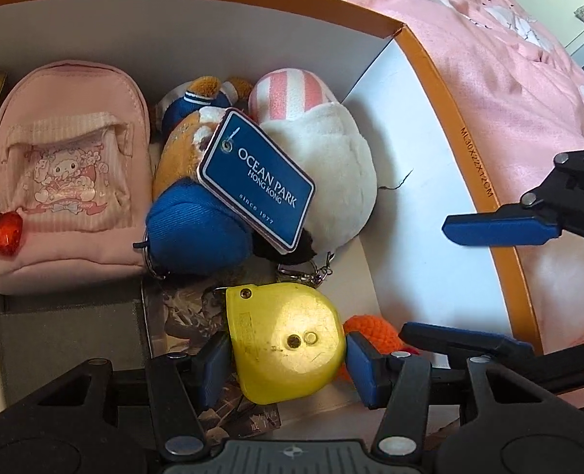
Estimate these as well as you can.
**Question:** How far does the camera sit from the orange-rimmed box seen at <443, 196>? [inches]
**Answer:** 7.3 in

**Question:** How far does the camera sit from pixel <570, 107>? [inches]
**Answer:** 11.7 in

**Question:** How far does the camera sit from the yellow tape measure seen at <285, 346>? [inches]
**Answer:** 5.6 in

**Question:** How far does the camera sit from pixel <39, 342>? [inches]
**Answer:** 5.0 in

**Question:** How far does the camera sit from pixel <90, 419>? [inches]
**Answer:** 2.3 in

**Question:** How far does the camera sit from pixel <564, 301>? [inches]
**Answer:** 7.5 in

